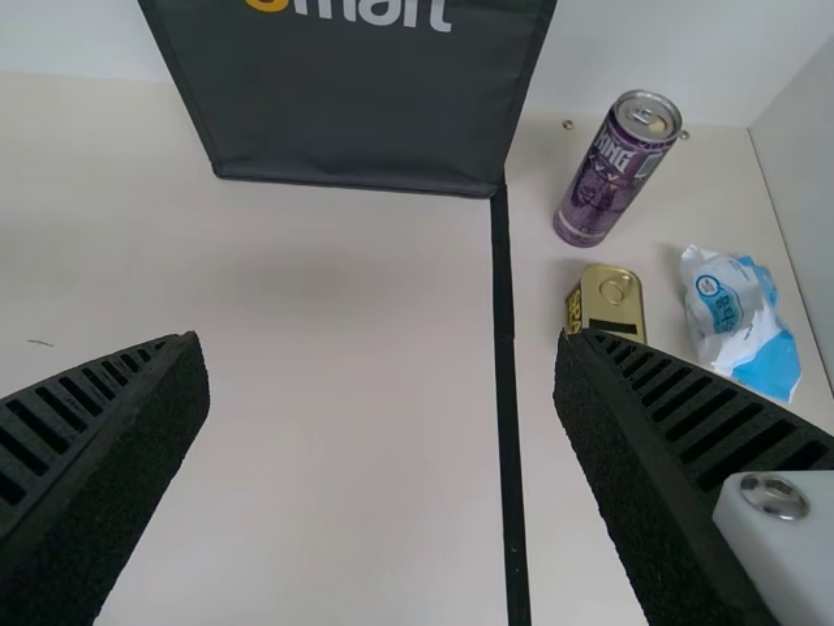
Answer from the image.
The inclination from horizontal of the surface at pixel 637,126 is 2 deg.
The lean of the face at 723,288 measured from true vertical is 21 deg.
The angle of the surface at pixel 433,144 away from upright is 0 deg.
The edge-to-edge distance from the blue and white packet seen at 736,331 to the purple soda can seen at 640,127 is 7.1 cm.
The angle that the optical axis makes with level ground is 64 deg.
